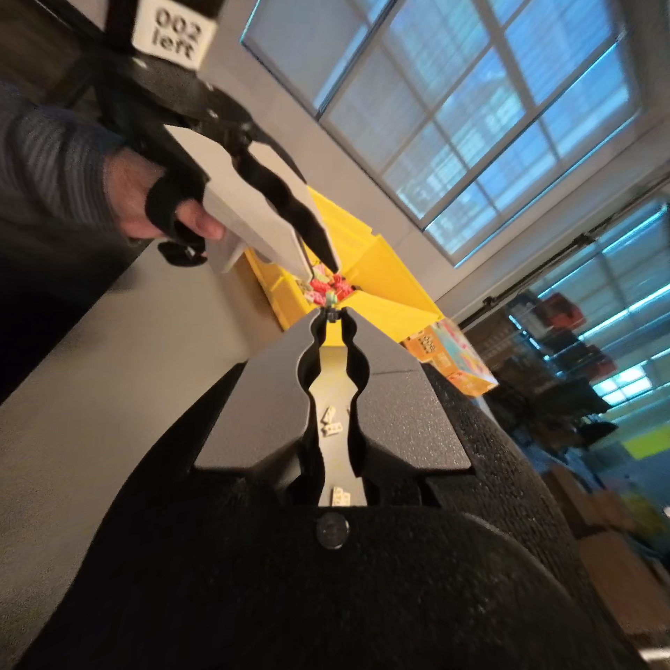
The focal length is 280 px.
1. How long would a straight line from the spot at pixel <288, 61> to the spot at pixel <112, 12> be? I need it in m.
About 2.815 m.
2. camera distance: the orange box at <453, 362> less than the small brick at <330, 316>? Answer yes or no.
No
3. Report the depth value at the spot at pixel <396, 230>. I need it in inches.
I'd say 122.8 in.
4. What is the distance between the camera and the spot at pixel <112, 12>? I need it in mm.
Roughly 147 mm from the viewpoint.
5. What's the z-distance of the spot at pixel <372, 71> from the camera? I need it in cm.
The camera is 227.6 cm from the spot at pixel <372, 71>.
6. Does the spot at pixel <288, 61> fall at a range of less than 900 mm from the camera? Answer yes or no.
No
